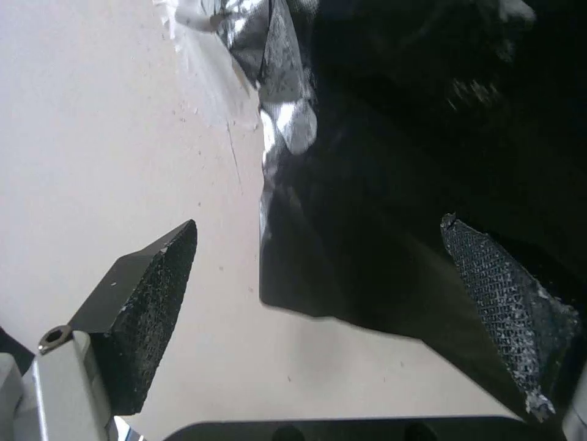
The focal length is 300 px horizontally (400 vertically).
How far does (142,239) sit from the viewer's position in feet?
1.247

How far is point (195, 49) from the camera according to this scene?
0.719ft

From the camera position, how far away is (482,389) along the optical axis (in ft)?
0.896

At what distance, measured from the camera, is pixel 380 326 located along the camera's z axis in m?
0.271

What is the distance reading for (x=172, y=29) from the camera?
0.218 meters

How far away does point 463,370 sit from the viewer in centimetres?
27.0

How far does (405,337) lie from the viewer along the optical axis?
0.897ft

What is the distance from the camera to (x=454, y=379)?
280mm

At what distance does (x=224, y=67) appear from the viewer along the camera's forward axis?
21.7 cm
